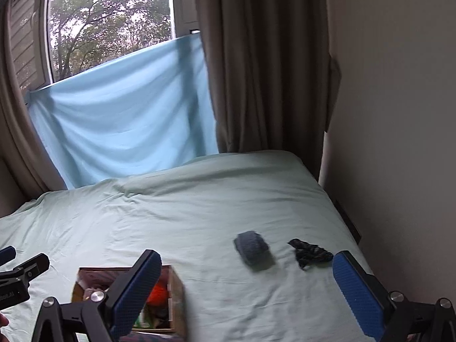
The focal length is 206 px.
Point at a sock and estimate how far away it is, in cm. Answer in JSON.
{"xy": [253, 249], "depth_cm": 51.1}
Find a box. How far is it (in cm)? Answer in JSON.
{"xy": [177, 303], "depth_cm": 40.2}
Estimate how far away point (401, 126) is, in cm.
45.4
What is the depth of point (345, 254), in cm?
9.7
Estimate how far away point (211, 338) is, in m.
0.38
